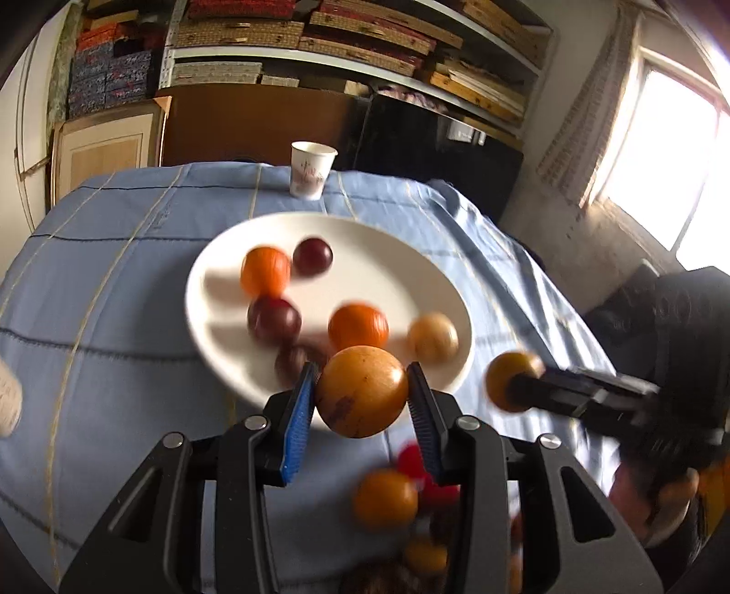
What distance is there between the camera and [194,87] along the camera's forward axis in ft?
2.426

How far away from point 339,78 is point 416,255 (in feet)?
3.880

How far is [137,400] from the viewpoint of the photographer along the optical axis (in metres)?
0.144

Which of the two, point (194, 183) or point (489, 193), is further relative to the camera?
point (489, 193)

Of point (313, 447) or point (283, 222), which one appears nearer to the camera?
point (313, 447)

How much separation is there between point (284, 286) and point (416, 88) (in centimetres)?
133.4

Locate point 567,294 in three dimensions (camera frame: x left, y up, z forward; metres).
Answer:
(-1.110, 0.033, 1.212)

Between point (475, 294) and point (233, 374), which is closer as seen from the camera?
point (233, 374)

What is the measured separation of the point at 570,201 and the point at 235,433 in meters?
1.672

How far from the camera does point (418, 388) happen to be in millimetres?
102

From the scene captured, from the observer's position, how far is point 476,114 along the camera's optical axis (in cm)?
119.9

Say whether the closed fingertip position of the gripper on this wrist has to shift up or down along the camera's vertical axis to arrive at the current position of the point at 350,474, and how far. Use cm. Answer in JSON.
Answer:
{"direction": "down", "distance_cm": 7.9}

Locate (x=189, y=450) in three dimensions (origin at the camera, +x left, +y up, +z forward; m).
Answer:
(0.051, -0.044, 0.063)

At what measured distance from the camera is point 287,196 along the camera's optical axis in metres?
0.423

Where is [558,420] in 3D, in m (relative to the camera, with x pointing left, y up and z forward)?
(-0.213, -0.129, 0.229)

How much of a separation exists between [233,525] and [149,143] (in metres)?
1.288

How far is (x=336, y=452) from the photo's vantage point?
0.557 ft

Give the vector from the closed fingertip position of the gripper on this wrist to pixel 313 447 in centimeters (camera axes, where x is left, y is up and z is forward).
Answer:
(3.1, -6.3, 3.7)

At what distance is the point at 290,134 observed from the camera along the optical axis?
101.9cm

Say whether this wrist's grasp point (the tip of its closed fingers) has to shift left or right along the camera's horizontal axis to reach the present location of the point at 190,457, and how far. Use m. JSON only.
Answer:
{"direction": "left", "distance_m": 0.050}

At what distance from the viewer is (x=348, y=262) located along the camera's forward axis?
0.318 m

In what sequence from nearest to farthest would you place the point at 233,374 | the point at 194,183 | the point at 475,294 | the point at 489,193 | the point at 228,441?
the point at 228,441
the point at 233,374
the point at 475,294
the point at 194,183
the point at 489,193

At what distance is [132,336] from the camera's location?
177 millimetres

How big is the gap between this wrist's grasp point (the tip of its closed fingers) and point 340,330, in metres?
0.073

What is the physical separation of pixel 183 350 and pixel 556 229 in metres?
1.681

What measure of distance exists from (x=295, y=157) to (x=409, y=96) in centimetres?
108.4

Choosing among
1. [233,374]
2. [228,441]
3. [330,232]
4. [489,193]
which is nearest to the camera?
[228,441]
